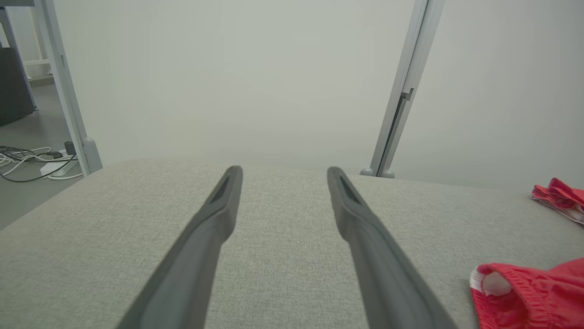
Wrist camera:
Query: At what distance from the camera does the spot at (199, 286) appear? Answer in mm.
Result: ~63mm.
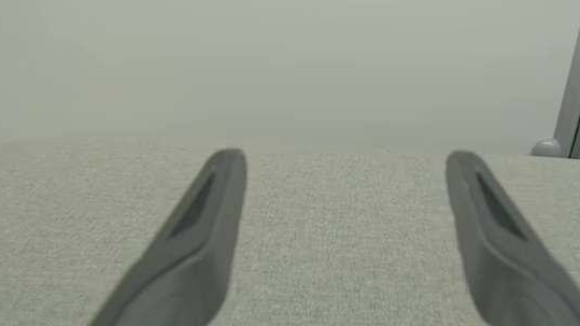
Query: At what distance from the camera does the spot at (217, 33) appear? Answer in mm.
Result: ~730mm.
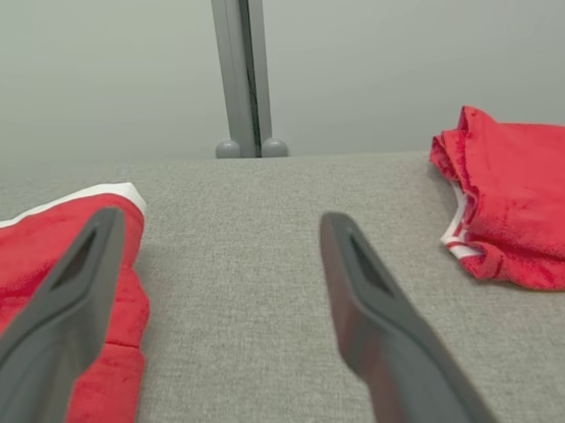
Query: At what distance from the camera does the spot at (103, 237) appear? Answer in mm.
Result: ~91mm.
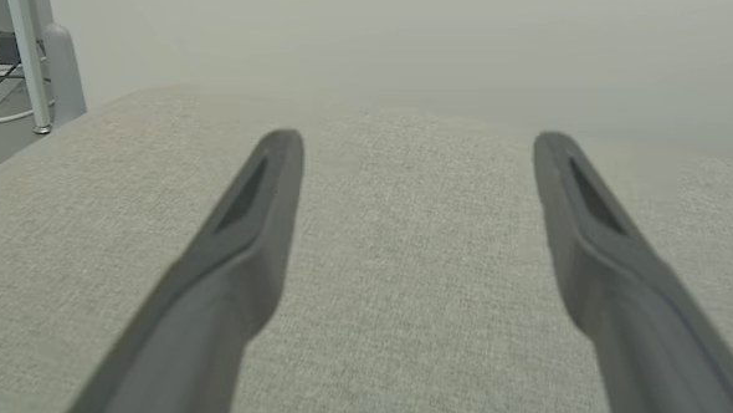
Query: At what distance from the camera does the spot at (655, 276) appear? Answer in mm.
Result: ~74mm.
